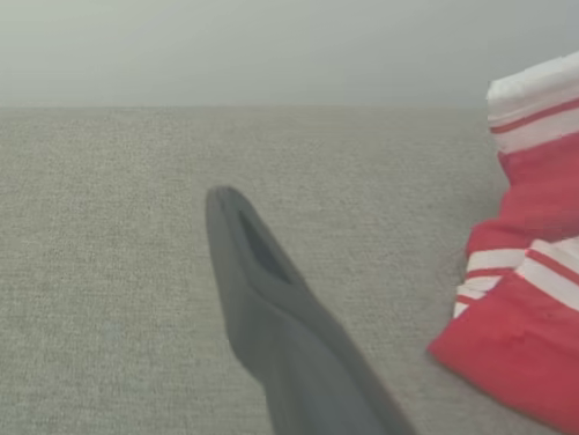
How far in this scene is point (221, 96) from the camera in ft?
2.092

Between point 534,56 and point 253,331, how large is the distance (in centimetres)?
68.1

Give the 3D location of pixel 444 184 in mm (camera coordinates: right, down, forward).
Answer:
(86, -20, 369)

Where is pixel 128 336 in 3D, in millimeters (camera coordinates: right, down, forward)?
(-66, 50, 234)

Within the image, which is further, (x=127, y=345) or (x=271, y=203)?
(x=271, y=203)

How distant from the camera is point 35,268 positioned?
25.4 cm

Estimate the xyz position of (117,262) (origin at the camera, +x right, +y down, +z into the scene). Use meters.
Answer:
(-0.082, 0.023, 0.268)

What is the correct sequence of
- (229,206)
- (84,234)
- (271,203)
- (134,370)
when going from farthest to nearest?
(271,203) → (84,234) → (134,370) → (229,206)

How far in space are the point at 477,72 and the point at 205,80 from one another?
0.966 feet

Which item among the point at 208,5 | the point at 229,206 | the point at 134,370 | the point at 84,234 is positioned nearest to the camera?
the point at 229,206

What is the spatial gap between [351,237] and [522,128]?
0.296 ft

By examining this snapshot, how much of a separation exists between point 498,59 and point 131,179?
49.1 centimetres

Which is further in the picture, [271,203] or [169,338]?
[271,203]

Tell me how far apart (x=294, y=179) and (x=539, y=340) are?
0.154 metres

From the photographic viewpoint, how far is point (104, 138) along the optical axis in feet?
1.216

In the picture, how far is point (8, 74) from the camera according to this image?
0.568m

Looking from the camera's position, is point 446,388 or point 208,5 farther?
point 208,5

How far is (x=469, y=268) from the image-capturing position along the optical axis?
11.01 inches

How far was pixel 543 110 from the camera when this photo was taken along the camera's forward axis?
281 mm

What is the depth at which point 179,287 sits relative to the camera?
261mm

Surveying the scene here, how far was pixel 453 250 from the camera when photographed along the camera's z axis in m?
0.315

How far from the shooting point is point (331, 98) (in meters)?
0.666

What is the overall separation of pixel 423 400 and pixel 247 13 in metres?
0.454
